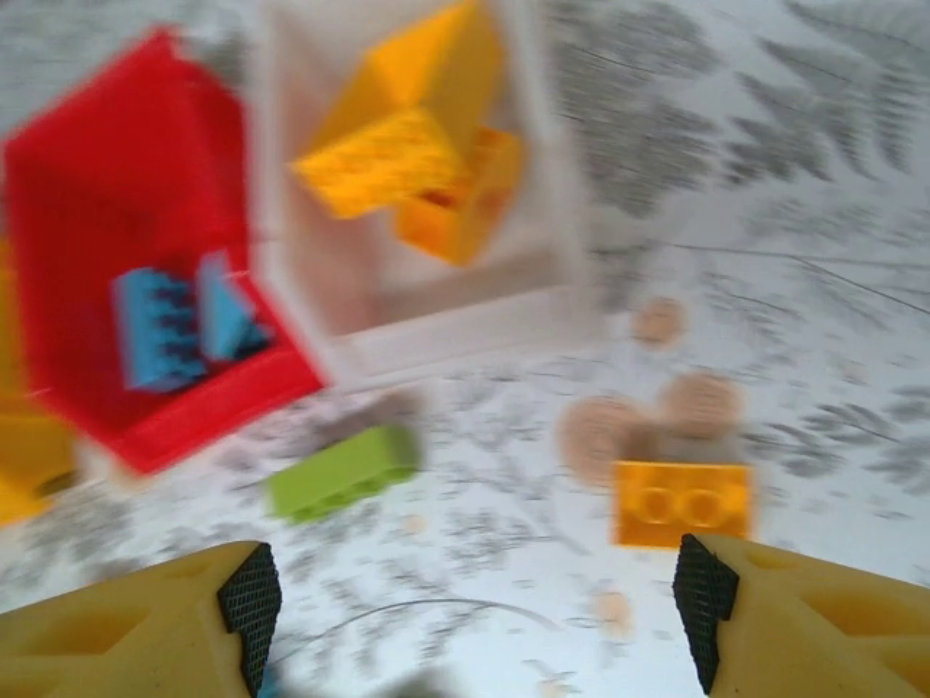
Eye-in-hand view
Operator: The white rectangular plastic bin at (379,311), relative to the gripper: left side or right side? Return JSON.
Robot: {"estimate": "left"}
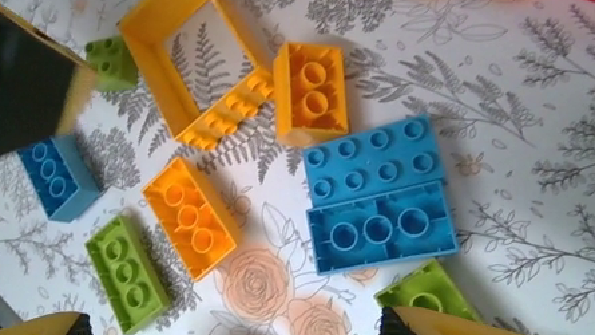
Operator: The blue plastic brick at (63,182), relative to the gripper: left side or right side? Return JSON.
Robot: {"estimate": "left"}
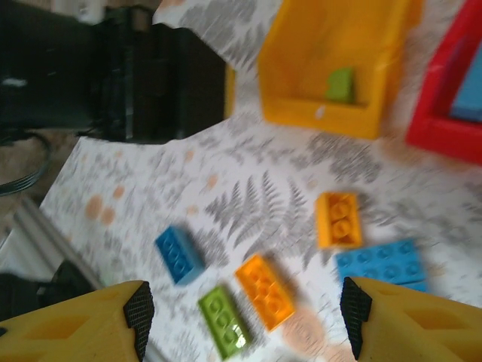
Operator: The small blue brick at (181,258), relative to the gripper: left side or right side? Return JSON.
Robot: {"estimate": "left"}
